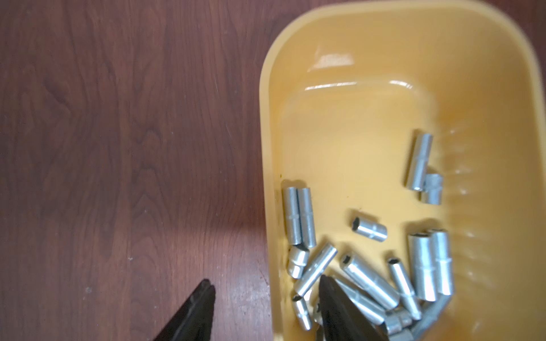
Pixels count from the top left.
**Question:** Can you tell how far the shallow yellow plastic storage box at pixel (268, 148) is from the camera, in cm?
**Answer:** Looks like 11.3 cm.

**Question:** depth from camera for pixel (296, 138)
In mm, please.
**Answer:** It's 175 mm away.

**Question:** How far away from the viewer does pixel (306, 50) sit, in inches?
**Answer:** I'd say 5.2 in.

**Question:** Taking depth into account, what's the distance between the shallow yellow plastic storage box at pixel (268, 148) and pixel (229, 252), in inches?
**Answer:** It comes to 4.2 in.

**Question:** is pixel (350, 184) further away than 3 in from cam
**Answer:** yes

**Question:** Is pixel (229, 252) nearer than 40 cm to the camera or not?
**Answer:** yes

